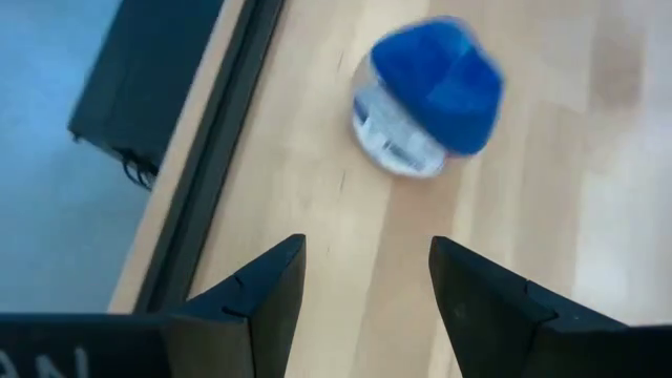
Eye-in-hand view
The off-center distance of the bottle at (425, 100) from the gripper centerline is 2.9 centimeters to the right.
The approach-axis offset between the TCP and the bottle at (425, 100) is 6.1 centimeters.
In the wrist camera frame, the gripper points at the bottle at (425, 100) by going up.
